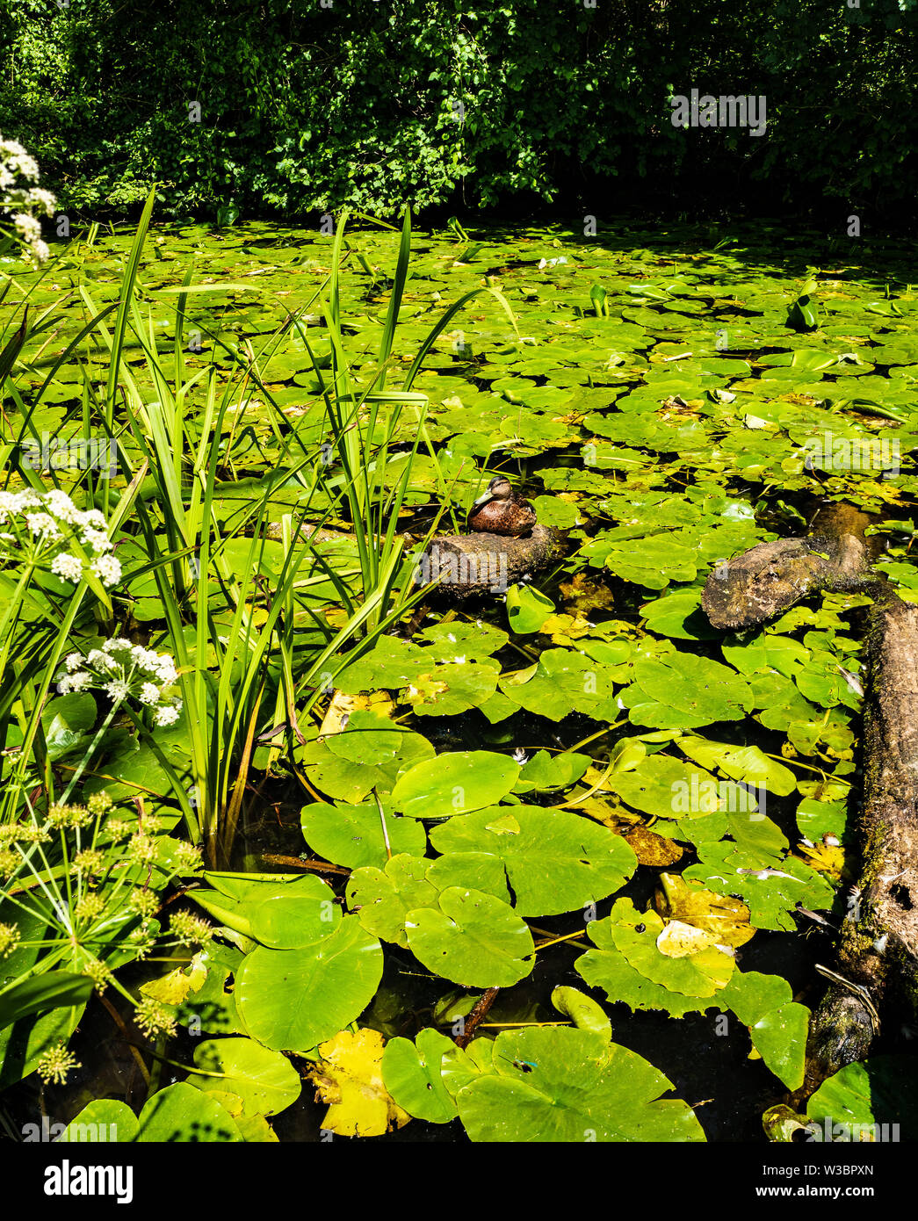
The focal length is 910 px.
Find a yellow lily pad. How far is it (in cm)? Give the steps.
Pixel: (356, 1086)
Endpoints: (340, 1032), (370, 1136)
Span in pixels = √((370 − 340)² + (1136 − 1032)²) = 108 px
True span ≈ 15.4 cm
Distance from the camera = focal length × true span / span in pixels = 910 × 15.4 / 108 = 129.8 cm
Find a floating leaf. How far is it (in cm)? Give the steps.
Pixel: (572, 1093)
Endpoints: (459, 1090), (691, 1110)
Span in pixels = √((691 − 459)² + (1110 − 1090)²) = 233 px
True span ≈ 32.1 cm
Distance from the camera = focal length × true span / span in pixels = 910 × 32.1 / 233 = 125.4 cm
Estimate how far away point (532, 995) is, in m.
1.422
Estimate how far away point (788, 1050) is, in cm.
132.8
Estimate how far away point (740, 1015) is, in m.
1.378
